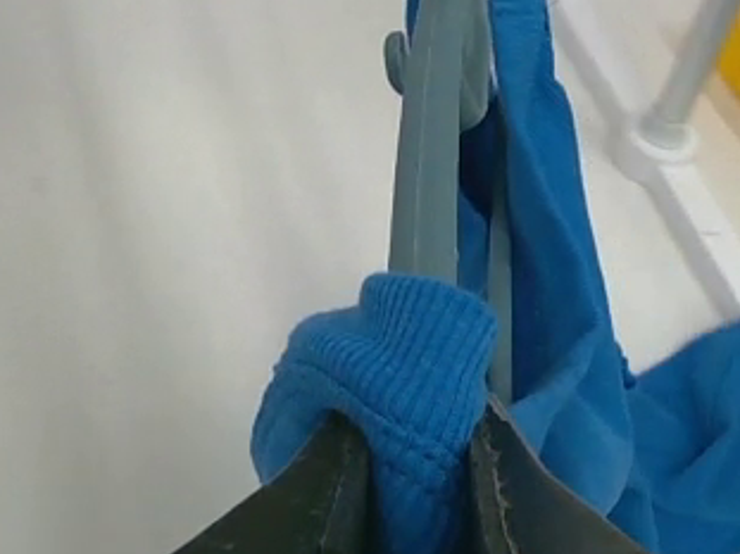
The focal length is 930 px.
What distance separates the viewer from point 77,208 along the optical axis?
562mm

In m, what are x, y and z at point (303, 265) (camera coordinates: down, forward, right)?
(-0.007, 0.564, -0.039)

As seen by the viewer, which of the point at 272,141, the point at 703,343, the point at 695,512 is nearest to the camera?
the point at 695,512

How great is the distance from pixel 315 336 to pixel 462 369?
0.022 meters

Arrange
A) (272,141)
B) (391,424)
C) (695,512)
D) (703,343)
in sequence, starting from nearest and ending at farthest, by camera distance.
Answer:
1. (391,424)
2. (695,512)
3. (703,343)
4. (272,141)

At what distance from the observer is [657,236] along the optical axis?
2.058 feet

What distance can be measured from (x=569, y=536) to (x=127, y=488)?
1.333ft

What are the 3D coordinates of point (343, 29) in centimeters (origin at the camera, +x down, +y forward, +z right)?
(-18.6, 70.7, -1.9)

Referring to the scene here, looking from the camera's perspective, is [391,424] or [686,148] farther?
[686,148]

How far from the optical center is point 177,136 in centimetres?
61.1

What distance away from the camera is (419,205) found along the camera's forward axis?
0.133 metres

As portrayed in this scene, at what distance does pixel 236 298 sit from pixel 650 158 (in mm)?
307

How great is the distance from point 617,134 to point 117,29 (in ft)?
1.192

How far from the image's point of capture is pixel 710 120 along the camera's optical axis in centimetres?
71.5

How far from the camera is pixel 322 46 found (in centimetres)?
69.1

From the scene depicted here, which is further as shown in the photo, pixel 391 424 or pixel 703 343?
pixel 703 343

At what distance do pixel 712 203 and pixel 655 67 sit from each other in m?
0.165

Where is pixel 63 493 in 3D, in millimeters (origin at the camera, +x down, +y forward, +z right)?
(105, 455, -148)

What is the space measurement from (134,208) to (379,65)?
222 millimetres

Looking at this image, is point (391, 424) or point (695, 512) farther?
point (695, 512)

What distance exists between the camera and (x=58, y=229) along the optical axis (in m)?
0.551

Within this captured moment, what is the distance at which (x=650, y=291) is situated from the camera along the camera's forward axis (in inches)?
23.42

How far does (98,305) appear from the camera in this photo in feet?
1.715
